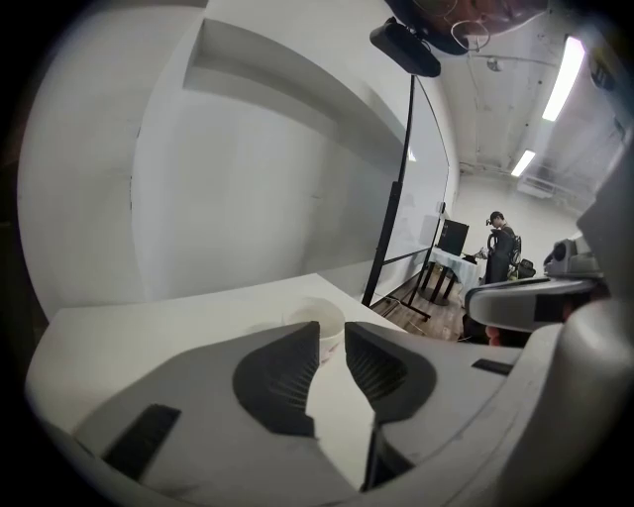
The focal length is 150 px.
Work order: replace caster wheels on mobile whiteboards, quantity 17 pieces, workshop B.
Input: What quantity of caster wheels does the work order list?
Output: 17 pieces
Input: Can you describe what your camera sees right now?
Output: My gripper's two dark ribbed fingers are in front of a whitish, round, cup-like object on a white table beside a white wall. A whiteboard with a black frame stands to the right of the table. Further back, a person in dark clothes stands near a table with a black, screen-like object, under bright ceiling lights.
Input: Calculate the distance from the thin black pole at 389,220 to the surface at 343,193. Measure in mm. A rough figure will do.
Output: 307
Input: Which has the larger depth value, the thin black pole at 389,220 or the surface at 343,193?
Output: surface at 343,193
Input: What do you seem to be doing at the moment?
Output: I seem to be reaching with my gripper toward the whitish, round object on the table, perhaps to pick it up.
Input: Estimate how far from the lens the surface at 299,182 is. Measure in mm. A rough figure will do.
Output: 545
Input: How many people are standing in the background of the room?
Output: There is one person standing in the background.
